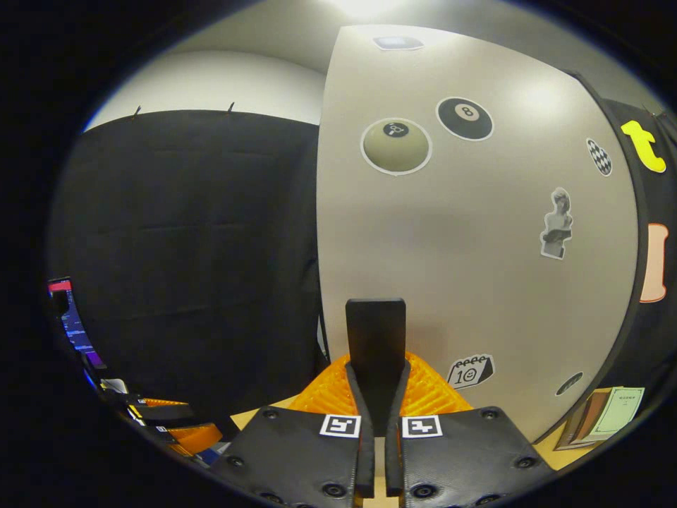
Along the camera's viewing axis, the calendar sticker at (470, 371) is 12cm out.
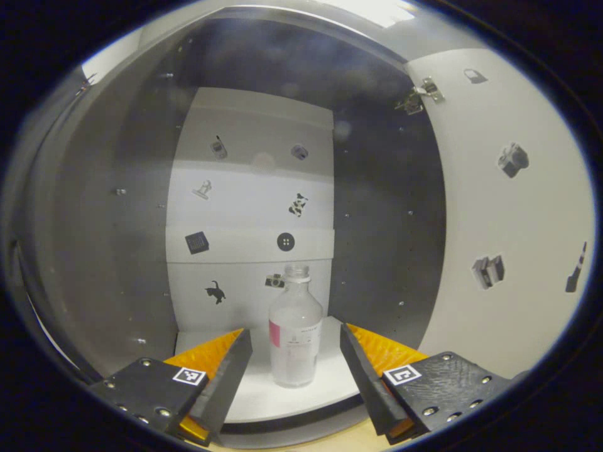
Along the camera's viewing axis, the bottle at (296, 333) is 19cm out.
